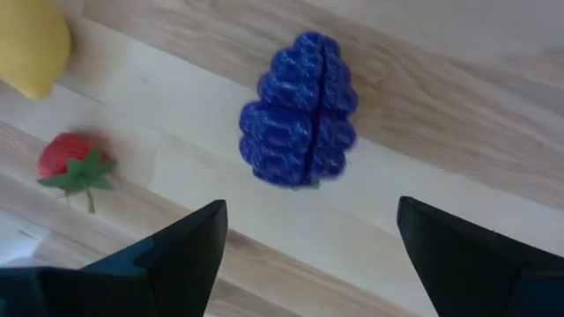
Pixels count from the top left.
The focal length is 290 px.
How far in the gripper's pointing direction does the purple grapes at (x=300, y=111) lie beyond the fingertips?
0.9 cm

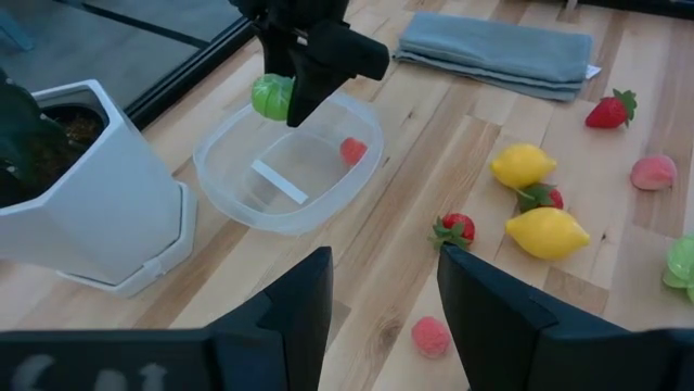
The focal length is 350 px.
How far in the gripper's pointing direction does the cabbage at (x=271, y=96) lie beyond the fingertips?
24.5 cm

